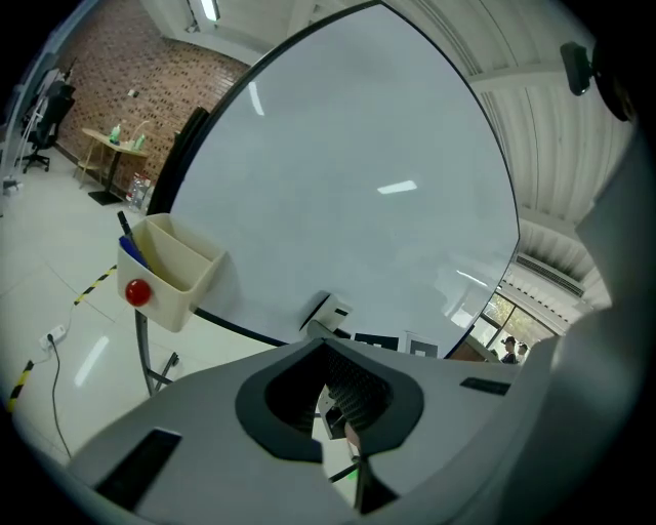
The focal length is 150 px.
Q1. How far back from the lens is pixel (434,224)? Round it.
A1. About 32 centimetres

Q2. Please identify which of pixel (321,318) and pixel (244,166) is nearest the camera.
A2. Pixel (244,166)

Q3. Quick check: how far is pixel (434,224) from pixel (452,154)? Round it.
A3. About 18 centimetres

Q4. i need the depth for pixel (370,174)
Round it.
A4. About 25 centimetres

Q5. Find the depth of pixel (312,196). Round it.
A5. About 24 centimetres

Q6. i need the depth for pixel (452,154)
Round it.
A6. About 27 centimetres

